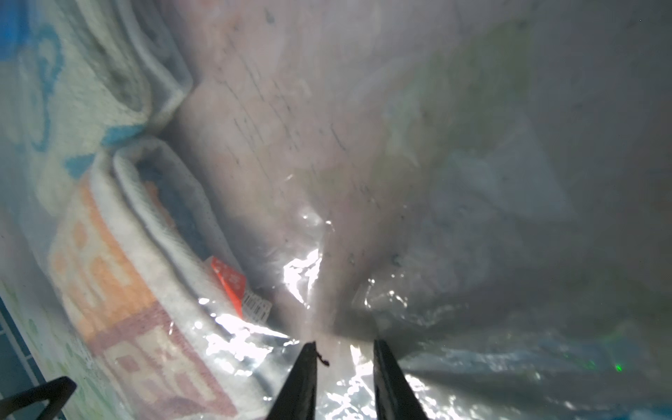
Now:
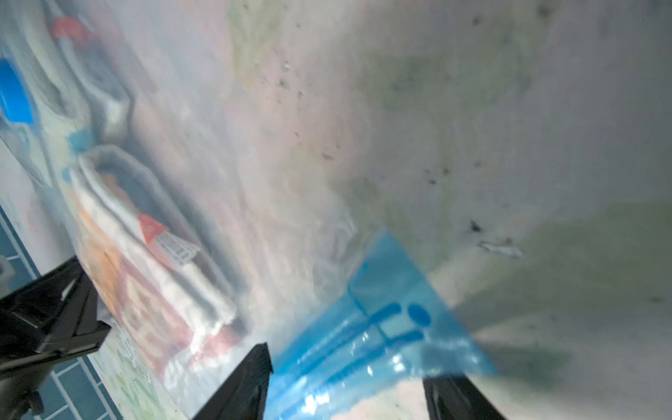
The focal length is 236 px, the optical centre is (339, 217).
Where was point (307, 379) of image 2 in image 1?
out of view
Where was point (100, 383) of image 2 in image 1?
[29, 360]
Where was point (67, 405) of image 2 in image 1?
out of view
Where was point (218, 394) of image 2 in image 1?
on the gripper
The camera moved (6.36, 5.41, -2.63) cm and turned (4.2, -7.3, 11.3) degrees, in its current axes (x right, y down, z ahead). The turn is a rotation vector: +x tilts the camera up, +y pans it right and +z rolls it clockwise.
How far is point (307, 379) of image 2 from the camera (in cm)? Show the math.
Same point in image 1: out of view, so can't triangulate
Estimated depth ≈ 14.1 cm
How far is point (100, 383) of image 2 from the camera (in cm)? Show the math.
Same point in image 1: (29, 360)
Lens distortion: small, but non-square pixels can throw off triangulation
Estimated depth ≈ 54.6 cm
